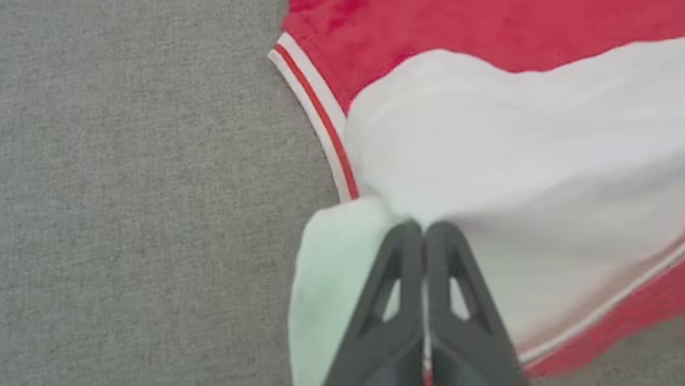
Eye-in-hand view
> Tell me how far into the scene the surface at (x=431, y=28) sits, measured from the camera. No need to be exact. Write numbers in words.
eleven inches
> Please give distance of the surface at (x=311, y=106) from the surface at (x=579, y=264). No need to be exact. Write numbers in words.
six inches
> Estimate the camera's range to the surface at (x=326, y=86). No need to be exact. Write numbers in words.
ten inches
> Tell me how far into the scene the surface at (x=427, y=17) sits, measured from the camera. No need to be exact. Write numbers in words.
eleven inches
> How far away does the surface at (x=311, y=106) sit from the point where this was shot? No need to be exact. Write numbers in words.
ten inches
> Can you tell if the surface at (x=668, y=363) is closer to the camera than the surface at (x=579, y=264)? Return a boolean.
false
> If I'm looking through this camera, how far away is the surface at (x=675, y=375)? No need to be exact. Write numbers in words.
eight inches
